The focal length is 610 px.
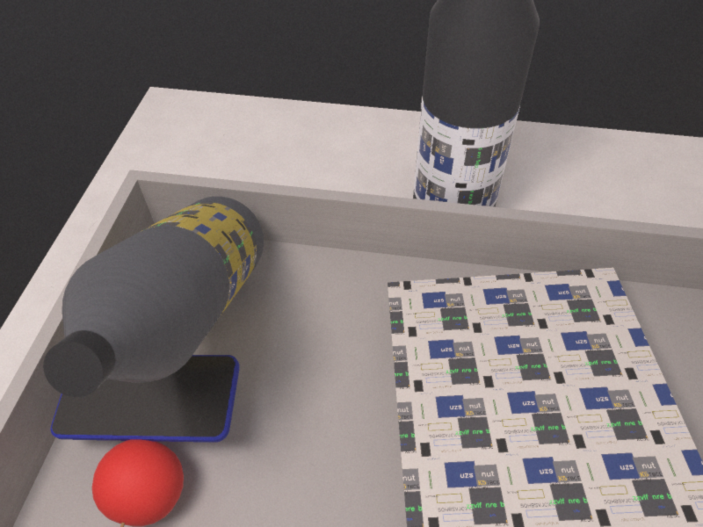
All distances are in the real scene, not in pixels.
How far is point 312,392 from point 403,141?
1.160ft

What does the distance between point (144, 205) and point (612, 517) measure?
0.50 metres

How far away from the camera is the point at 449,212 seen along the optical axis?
0.58 meters

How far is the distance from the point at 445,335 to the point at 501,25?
0.25 metres

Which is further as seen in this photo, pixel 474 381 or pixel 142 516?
pixel 474 381

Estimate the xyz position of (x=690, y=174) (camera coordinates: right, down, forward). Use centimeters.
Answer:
(39.4, -10.4, 71.1)

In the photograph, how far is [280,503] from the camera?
481 millimetres

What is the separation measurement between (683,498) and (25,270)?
67.32 inches

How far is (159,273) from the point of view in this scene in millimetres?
364

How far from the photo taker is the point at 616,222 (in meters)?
0.56

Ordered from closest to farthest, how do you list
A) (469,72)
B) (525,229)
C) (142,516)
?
(142,516), (469,72), (525,229)

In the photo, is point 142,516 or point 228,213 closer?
point 142,516

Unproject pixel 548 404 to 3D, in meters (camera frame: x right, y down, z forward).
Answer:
(0.152, 0.109, 0.471)

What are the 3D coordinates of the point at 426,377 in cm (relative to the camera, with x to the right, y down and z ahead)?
(6.1, 9.3, 49.7)

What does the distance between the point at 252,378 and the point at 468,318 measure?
0.20 meters

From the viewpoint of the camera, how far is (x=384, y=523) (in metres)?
0.47

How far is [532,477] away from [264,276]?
320 millimetres

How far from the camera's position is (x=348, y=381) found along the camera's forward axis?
54.7 centimetres

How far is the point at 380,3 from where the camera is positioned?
100.95 inches

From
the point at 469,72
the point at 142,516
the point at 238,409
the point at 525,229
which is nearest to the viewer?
the point at 142,516

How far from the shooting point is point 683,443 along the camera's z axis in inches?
17.29

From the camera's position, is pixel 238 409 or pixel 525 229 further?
pixel 525 229

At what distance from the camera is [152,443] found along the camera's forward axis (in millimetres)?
457
